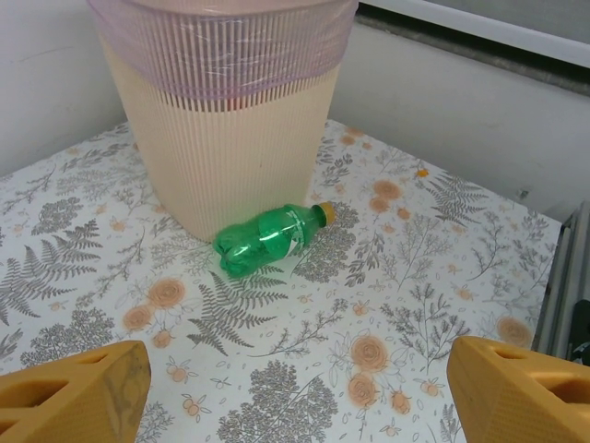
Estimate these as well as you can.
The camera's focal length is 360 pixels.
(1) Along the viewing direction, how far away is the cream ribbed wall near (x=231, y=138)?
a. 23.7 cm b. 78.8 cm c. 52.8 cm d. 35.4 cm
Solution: d. 35.4 cm
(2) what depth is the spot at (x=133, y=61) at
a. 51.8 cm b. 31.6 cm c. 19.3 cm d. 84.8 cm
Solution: b. 31.6 cm
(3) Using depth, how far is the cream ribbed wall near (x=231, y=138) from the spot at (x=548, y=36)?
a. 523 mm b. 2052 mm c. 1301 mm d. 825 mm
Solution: a. 523 mm
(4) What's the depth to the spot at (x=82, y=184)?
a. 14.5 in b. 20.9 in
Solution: b. 20.9 in
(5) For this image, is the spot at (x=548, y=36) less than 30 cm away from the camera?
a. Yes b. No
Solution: b. No
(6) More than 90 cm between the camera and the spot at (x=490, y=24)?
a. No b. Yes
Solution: a. No
